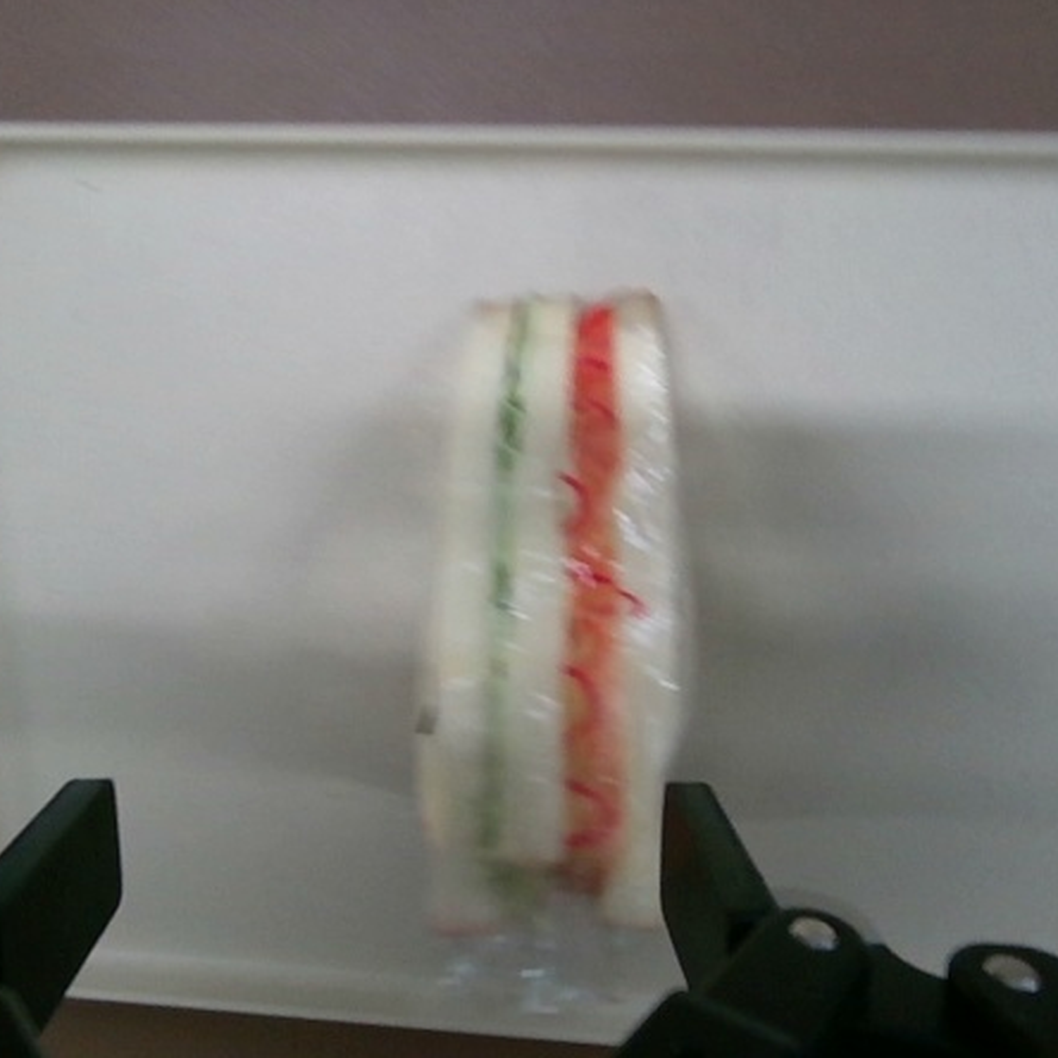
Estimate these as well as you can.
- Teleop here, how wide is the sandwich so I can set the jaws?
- 52 mm.
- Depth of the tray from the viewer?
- 254 mm.
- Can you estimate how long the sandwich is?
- 135 mm.
